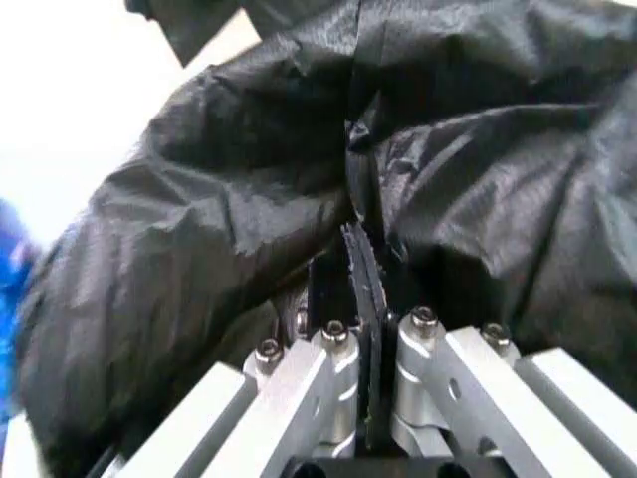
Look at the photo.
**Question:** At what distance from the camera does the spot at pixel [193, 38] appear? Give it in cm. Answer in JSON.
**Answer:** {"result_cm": 27.7}

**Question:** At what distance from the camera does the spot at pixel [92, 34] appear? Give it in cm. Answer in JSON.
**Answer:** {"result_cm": 33.9}

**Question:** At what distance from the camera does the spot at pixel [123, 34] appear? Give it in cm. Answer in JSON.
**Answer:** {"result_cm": 33.7}

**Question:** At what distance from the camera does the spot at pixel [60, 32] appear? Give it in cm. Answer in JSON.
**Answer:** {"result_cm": 34.1}

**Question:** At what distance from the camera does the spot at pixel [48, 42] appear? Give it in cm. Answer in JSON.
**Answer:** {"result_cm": 34.8}

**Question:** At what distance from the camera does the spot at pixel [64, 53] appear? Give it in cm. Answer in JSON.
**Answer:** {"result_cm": 35.2}

